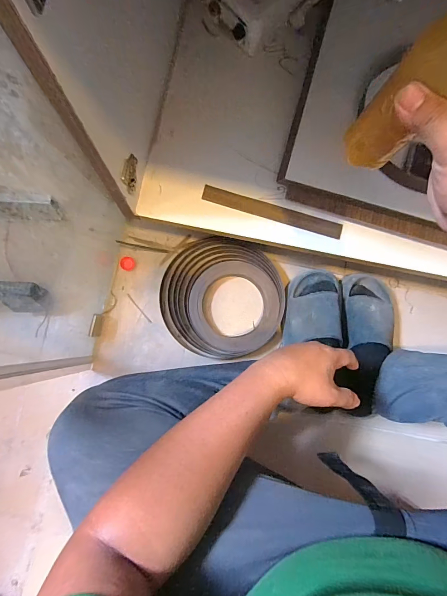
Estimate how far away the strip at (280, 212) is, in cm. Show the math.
Endpoints: (202, 191), (341, 233)
Physical span ~ 25.5 cm
Span in the image = sqrt((341 - 202)**2 + (233 - 191)**2) = 145 px
Focal length ~ 330 px
Distance = focal length * physical span / span in the image = 330 * 25.5 / 145 = 58.0 cm
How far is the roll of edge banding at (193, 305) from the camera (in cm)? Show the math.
Endpoints: (159, 298), (285, 298)
Physical span ~ 25.7 cm
Span in the image = 285 - 159 = 126 px
Distance = focal length * physical span / span in the image = 330 * 25.7 / 126 = 67.3 cm
